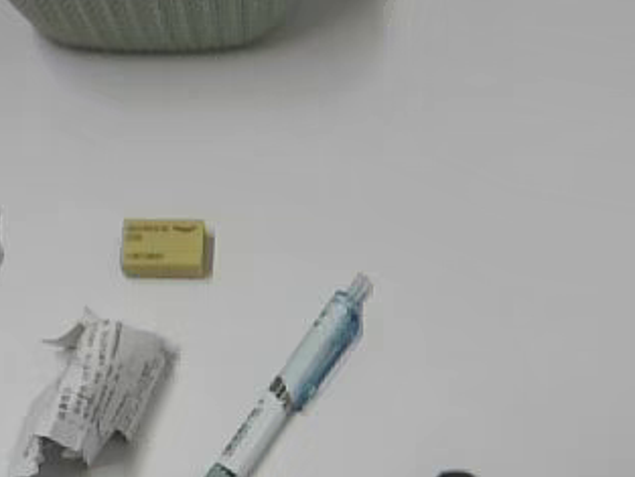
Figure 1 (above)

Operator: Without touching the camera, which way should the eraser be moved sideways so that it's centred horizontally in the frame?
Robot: right
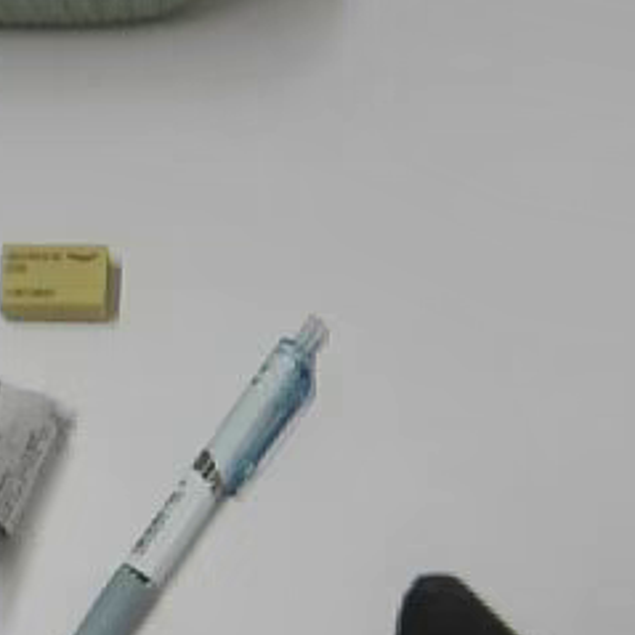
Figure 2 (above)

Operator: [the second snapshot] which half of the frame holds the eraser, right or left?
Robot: left
